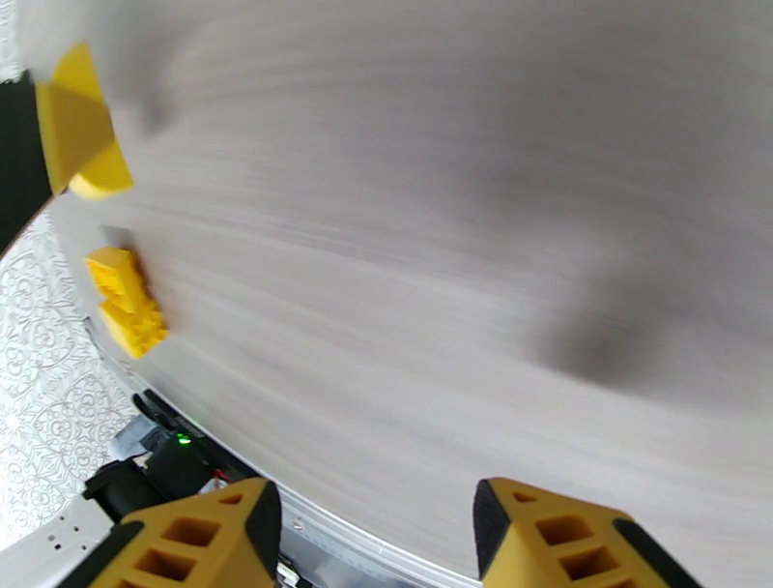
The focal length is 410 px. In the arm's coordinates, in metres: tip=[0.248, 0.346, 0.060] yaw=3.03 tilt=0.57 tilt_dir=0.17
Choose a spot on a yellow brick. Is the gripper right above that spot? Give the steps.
Yellow brick: pixel (111, 266)
Where the gripper would land: (471, 379)
Offset right in the picture: about -0.209 m
Offset up in the picture: about -0.008 m (measured in the arm's xy plane; from this camera angle, the point appears above the landing spot)
Picture right, in the arm's axes = (cos(yaw), sin(yaw)) = (cos(3.03), sin(3.03)) = (-0.994, 0.111)
Picture up, in the arm's axes = (-sin(yaw), cos(yaw)) = (-0.111, -0.994)
Move = offset right * picture right + offset up * picture up = -0.209 * (-0.994, 0.111) + (-0.008) * (-0.111, -0.994) = (0.209, -0.015) m
Goal = tip + move = (0.248, 0.346) + (0.209, -0.015) = (0.457, 0.331) m
Distance to move = sqrt(0.209^2 + (-0.015)^2) = 0.210 m
Lined up (within 0.02 m)? 0.210 >= 0.02, so no
